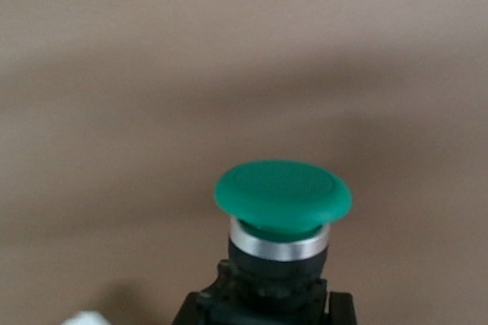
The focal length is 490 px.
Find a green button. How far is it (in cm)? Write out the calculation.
Pixel: (282, 199)
Opposite edges: (216, 200), (350, 200)
Apparent size = 350 - 216 = 134 px
Real size ≈ 3.8 cm
Depth = focal length * real size / apparent size = 490 * 3.8 / 134 = 13.9 cm
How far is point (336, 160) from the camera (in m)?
0.372
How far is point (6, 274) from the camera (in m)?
0.435
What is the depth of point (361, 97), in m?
0.358
